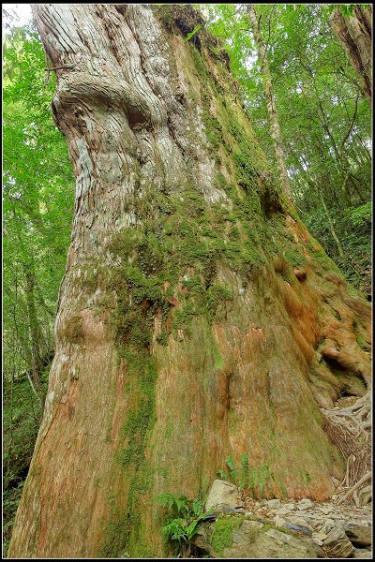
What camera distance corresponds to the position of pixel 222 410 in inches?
120

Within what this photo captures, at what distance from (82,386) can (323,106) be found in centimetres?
1425

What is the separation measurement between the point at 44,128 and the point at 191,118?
6.49m

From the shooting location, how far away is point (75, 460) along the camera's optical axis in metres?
2.70

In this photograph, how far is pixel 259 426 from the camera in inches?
120

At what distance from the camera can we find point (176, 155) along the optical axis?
4.36 meters

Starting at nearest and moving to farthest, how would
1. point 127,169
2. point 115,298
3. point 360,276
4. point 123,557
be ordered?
point 123,557 < point 115,298 < point 127,169 < point 360,276

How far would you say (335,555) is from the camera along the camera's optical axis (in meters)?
2.03

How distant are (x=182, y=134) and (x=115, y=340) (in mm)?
2925

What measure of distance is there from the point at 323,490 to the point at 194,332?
167 centimetres

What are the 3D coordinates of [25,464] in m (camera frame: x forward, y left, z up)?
(7.64, 3.59, -4.07)

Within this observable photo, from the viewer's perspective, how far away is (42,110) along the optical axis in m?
8.80

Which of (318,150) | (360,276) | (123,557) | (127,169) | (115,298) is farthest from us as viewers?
(318,150)

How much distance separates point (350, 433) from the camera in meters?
3.38

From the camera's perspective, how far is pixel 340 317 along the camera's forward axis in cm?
503

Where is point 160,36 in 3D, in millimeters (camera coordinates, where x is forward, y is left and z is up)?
(5309, 413, 3786)

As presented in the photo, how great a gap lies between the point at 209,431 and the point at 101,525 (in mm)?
1051

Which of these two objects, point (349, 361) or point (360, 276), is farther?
point (360, 276)

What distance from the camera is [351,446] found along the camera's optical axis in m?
3.26

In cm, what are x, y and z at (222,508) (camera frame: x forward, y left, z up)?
(247, -25, -163)

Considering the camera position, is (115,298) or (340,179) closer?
(115,298)

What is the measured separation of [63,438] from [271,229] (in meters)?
3.85

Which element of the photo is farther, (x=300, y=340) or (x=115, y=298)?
(x=300, y=340)
